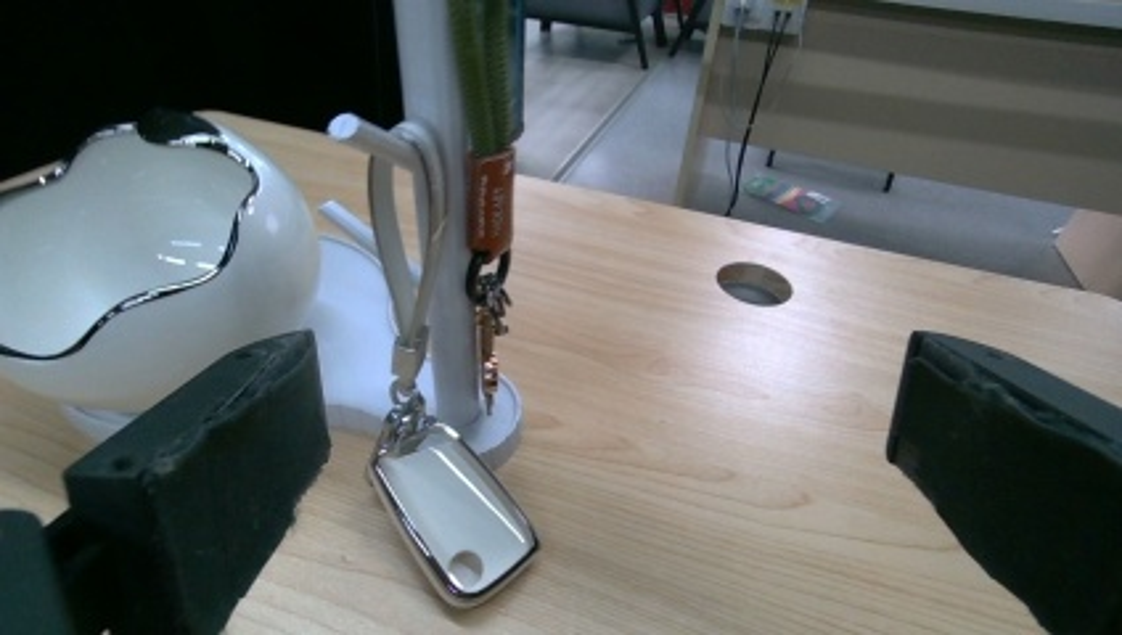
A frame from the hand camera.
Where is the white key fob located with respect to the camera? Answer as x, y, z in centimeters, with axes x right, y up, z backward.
(-3.6, -7.9, -21.5)
